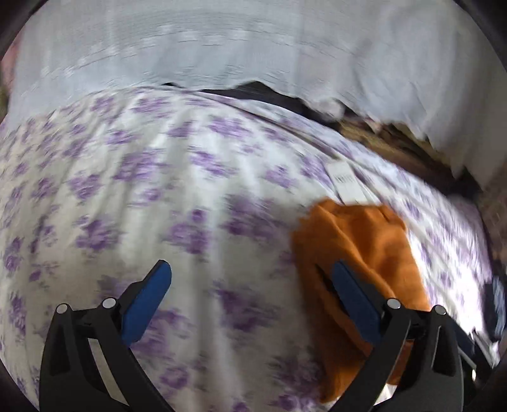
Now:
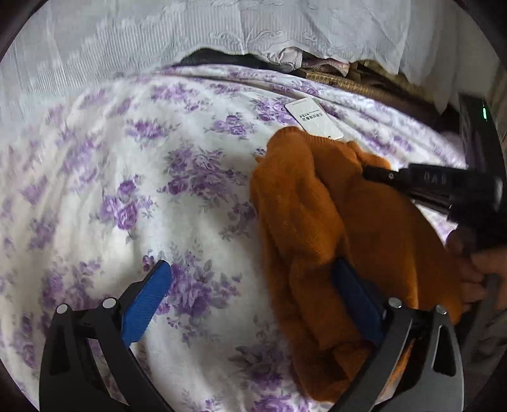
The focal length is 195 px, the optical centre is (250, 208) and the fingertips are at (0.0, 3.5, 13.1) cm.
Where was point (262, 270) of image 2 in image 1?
[298, 306]
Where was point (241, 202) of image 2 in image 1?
[285, 250]
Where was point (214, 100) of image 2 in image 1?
[267, 147]
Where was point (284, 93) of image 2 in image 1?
[324, 151]
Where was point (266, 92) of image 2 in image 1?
[309, 146]
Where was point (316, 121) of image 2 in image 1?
[347, 185]
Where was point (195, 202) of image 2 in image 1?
[250, 244]
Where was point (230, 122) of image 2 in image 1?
[279, 174]
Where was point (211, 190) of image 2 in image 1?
[263, 236]
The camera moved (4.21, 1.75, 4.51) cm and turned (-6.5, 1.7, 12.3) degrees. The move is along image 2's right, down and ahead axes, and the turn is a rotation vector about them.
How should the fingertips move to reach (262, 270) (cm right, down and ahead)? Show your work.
Same point in image 1: (298, 306)
Lens distortion: too large to triangulate
Depth: about 12.0 cm
Right of the camera: about 0.8 cm
Down from the camera: about 4.0 cm
From the fingertips = (right, down, depth) - fingertips = (0.8, 4.0, 12.0) - (0.0, 3.5, 13.1) = (0.8, 0.5, -1.1) cm
Between the fingers? yes
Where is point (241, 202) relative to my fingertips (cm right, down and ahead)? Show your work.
Same point in image 1: (285, 250)
Lens distortion: small
Without the rotation = (285, 250) rotated by (6.5, -1.7, -12.3) degrees = (284, 220)
Parallax in x = 284 - 241 = 43 px
Pixels from centre = 284 - 250 = 34 px
Depth = (focal length * move right - pixels from centre * move ahead) / parallax = (195 * 4.21 - 34 * 4.51) / 43 = (820.95 - 153.34) / 43 = 667.61 / 43 = 15.5 cm
Right of the camera = (x - centre x) * depth / focal length = (241 - 250) * 15.5 / 195 = -0.7 cm
Down from the camera = (y - centre y) * depth / focal length = (202 - 208) * 15.5 / 195 = -0.5 cm
From the fingertips = (right, down, depth) - fingertips = (-0.7, -0.5, 15.5) - (0.0, 3.5, 13.1) = (-0.7, -4.0, 2.4) cm
Between the fingers? no
